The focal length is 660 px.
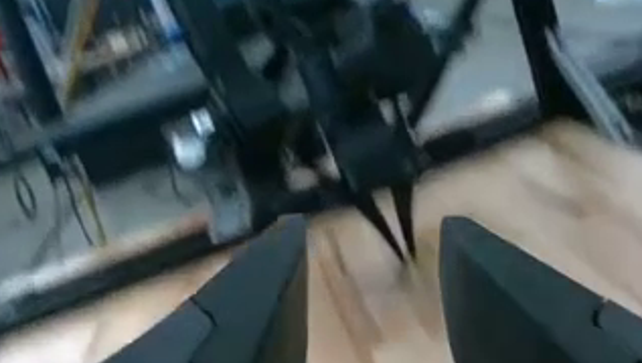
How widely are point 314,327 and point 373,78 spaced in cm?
19.2

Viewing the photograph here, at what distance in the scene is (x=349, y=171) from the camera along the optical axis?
492mm

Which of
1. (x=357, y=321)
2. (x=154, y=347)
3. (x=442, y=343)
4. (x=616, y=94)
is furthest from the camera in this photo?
(x=616, y=94)

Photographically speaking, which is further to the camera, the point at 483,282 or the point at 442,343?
the point at 442,343

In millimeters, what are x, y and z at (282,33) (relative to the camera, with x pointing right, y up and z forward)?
(-32, 124, 542)

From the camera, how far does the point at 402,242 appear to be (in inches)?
21.28

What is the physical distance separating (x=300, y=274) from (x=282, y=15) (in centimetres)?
46.6

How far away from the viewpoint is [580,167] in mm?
560

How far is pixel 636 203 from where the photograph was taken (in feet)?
1.596

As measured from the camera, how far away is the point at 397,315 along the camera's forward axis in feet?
1.551

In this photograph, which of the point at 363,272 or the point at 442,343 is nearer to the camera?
the point at 442,343

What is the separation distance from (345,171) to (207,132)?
0.238m

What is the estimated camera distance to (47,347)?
1.982 ft

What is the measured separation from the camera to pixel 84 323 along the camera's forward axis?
618 millimetres

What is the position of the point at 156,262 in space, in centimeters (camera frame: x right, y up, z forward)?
(-16.7, -8.1, 67.2)

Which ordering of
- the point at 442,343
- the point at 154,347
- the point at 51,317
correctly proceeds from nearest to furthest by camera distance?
the point at 154,347 < the point at 442,343 < the point at 51,317

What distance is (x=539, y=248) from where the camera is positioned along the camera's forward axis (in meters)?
0.481

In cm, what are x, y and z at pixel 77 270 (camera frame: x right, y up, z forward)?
(-26.5, -9.6, 72.0)

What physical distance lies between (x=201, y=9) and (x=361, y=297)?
0.325 meters

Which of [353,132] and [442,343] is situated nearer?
[442,343]

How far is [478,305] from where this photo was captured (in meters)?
0.087

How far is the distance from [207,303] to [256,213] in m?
0.597

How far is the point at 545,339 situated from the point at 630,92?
2.510 ft
